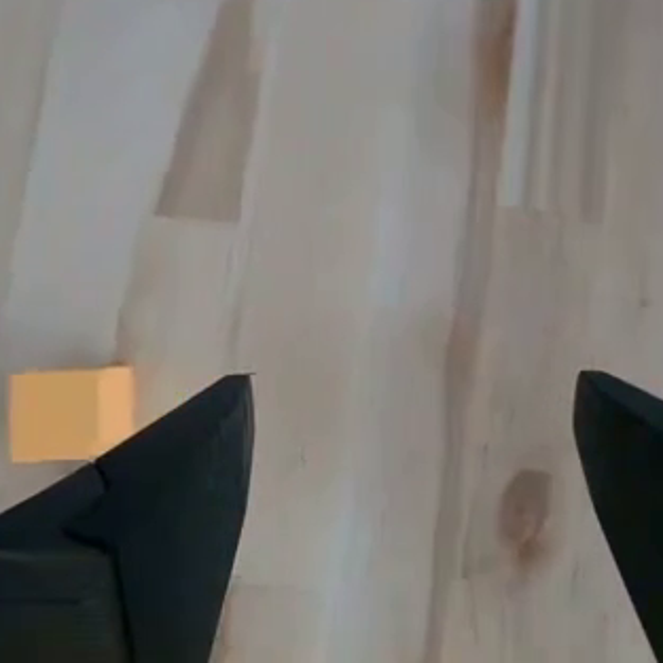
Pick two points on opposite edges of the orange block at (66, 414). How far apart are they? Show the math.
Physical size ≈ 4.0 cm
Edges: (10, 417), (134, 411)
Apparent size = √((134 - 10)² + (417 - 411)²) = 124 px
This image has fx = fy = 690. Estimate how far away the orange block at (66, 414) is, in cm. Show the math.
Distance from the camera = focal length · physical size / apparent size = 690 · 4.0 / 124 = 22.3 cm
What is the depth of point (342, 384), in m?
0.25
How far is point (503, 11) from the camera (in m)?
0.26
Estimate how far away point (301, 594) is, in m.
0.24
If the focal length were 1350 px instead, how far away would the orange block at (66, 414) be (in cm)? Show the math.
Distance from the camera = focal length · physical size / apparent size = 1350 · 4.0 / 124 = 43.5 cm
